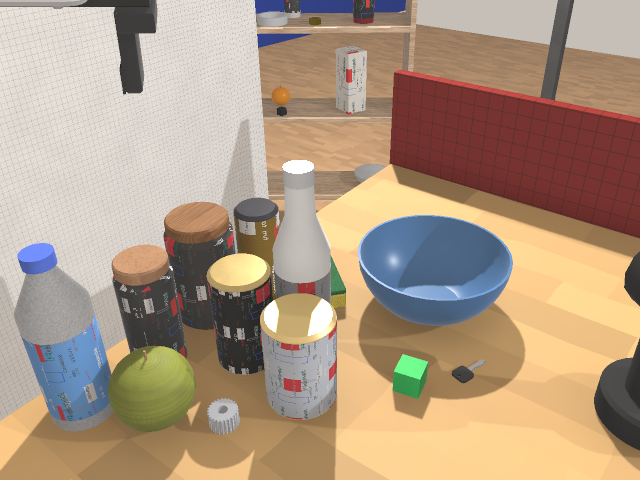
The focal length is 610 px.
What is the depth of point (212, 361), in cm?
69.3
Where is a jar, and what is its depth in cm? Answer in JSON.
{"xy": [195, 253], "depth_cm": 67.3}
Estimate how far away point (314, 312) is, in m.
0.591
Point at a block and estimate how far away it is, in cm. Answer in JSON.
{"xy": [410, 376], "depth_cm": 63.0}
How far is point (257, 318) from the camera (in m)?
0.634
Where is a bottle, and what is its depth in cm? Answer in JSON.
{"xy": [62, 341], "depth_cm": 55.4}
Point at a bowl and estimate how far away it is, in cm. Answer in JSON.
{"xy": [434, 268], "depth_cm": 81.5}
